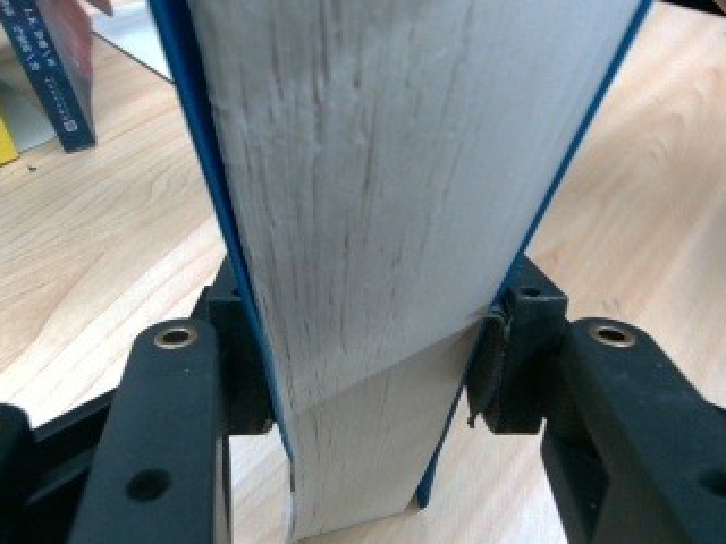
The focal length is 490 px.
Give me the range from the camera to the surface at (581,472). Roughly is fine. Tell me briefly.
Looks like 74 mm.
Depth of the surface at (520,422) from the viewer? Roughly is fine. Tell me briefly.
Around 89 mm.
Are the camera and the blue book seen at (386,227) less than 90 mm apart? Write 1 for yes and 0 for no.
1
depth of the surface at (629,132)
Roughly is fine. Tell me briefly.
Somewhere near 280 mm.
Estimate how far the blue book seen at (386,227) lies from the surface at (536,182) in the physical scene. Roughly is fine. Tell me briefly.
20 mm or so.
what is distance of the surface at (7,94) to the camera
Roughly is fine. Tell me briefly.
Roughly 271 mm.
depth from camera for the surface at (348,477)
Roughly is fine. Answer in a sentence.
Its depth is about 104 mm.
